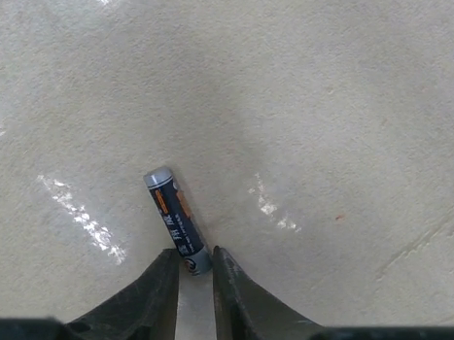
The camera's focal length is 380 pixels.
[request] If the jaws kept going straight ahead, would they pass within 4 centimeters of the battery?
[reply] Yes
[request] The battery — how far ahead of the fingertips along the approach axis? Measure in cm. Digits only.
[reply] 0.9
